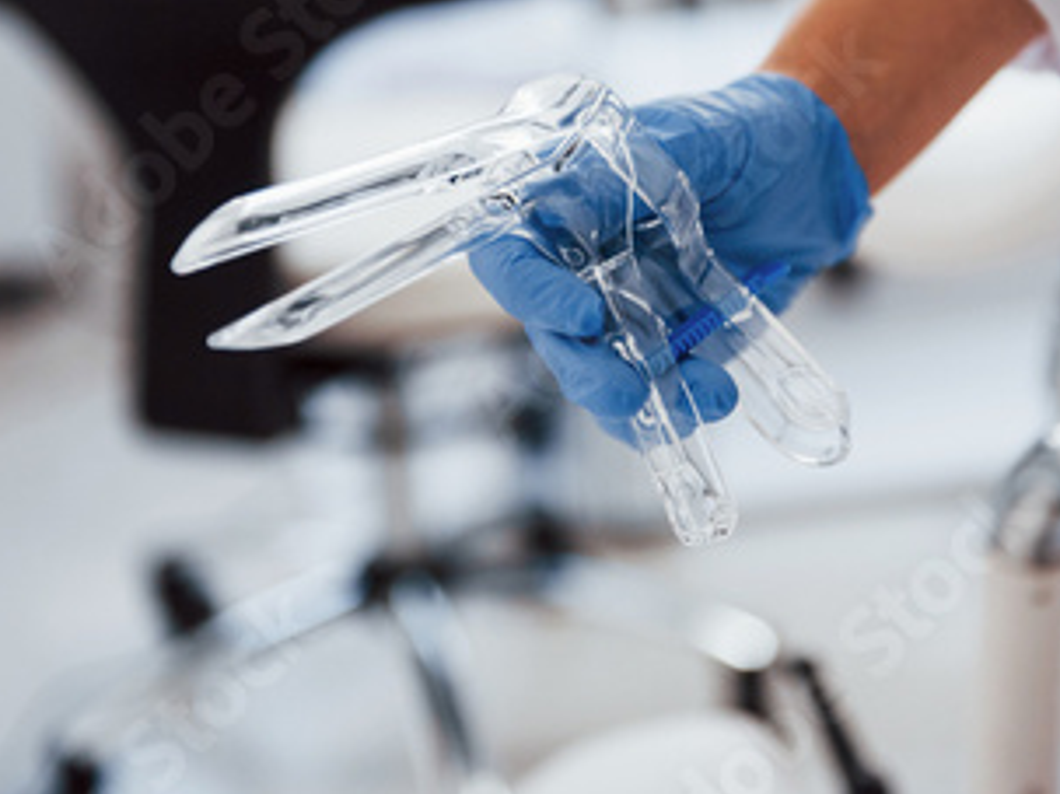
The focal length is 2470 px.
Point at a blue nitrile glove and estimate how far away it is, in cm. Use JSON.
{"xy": [746, 225], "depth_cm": 88.2}
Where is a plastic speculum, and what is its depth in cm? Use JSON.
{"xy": [578, 225], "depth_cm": 77.5}
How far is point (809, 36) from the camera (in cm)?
92.4
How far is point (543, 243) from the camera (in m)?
0.78
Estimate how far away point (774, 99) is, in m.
0.87
